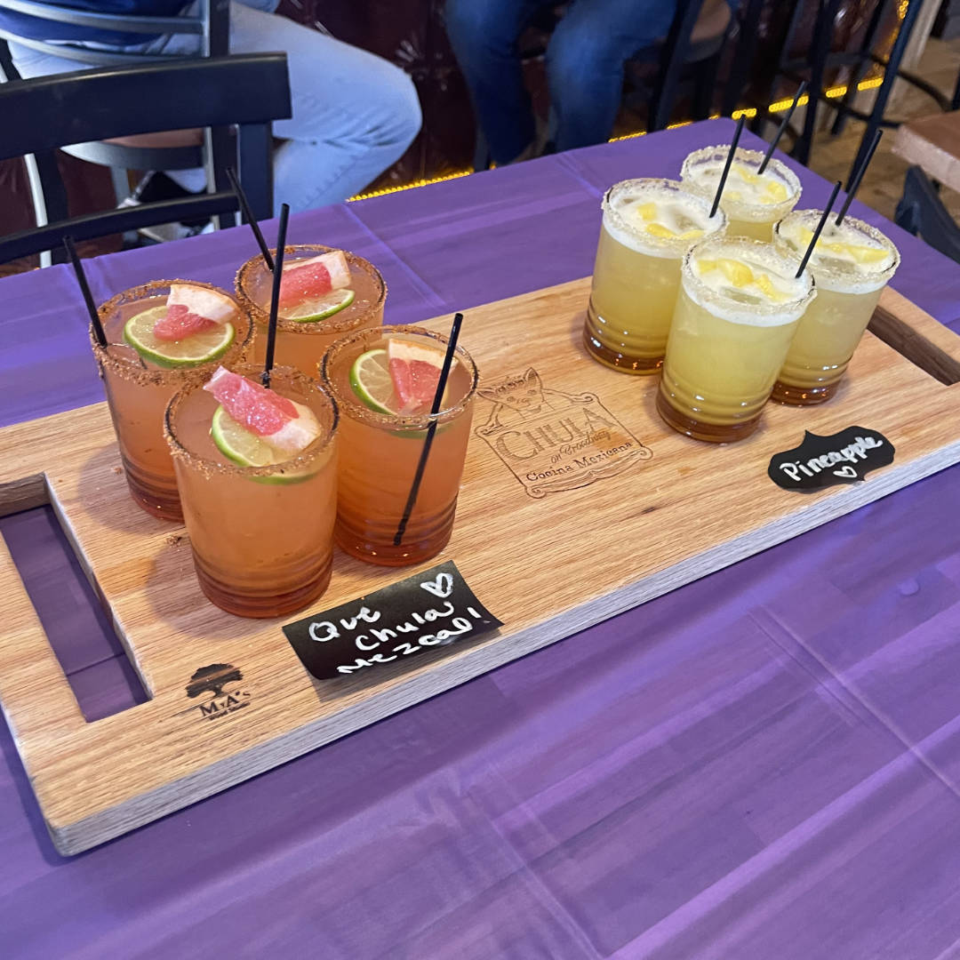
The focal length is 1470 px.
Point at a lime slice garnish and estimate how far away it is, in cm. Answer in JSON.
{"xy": [176, 348], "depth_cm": 61.5}
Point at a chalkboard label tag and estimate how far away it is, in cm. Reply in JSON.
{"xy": [391, 624], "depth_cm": 61.7}
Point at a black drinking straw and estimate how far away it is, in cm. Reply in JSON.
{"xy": [430, 430], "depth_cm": 59.6}
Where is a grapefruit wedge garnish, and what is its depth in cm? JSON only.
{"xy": [257, 421], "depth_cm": 57.2}
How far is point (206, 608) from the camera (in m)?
0.623
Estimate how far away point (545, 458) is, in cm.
71.7
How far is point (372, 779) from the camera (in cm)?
59.9
